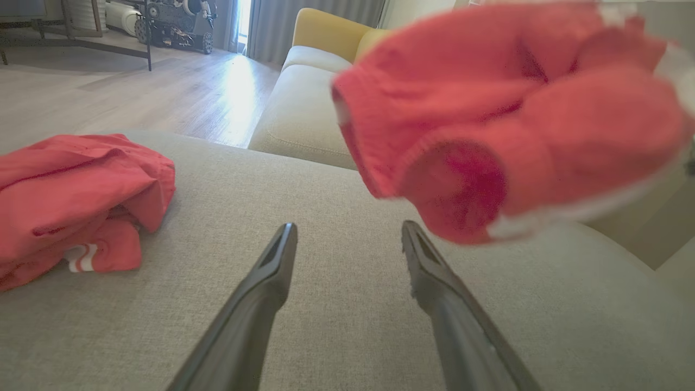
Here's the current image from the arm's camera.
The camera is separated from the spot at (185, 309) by nineteen centimetres.
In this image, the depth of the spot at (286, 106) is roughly seventy-four centimetres.
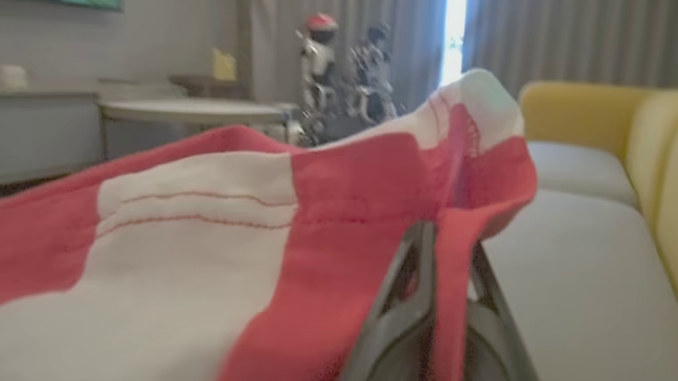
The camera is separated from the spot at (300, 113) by three hundred seventy-seven centimetres.
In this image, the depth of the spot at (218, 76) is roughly three hundred twenty-two centimetres.
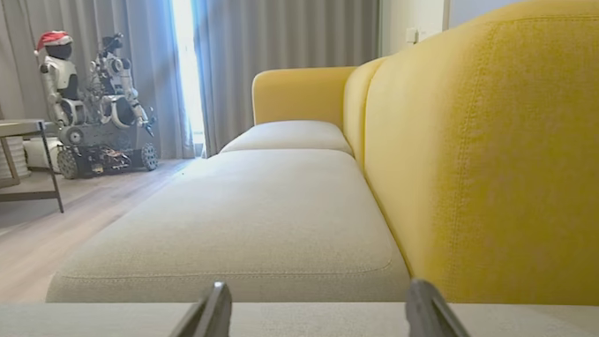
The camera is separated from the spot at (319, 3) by three hundred sixty-eight centimetres.
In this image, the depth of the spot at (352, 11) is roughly three hundred sixty-eight centimetres.
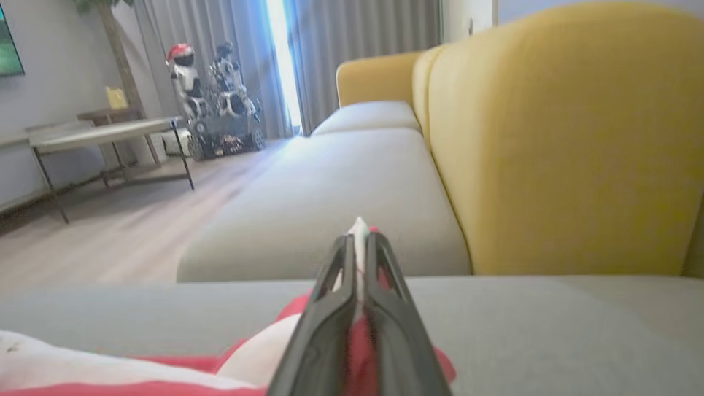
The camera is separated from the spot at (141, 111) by three hundred thirteen centimetres.
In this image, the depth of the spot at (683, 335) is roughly thirty centimetres.
